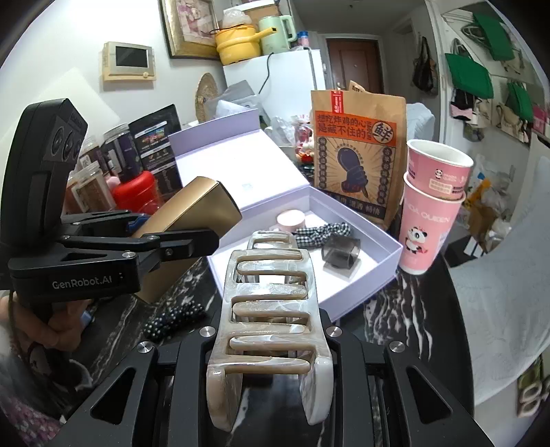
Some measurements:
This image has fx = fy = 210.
<question>the black-and-white checked fabric scrunchie near (323, 232) vs the small smoky translucent clip near (341, 256), which is further away</question>
<answer>The farther one is the black-and-white checked fabric scrunchie.</answer>
<question>Camera-to-round pink compact near (291, 220) range? I need it in millimeters. A rough figure will do.</question>
<answer>About 374 mm.</answer>
<question>From where the camera stands, is the spot at pixel (296, 383) or the spot at pixel (155, 365) closer?</question>
<answer>The spot at pixel (155, 365) is closest.</answer>
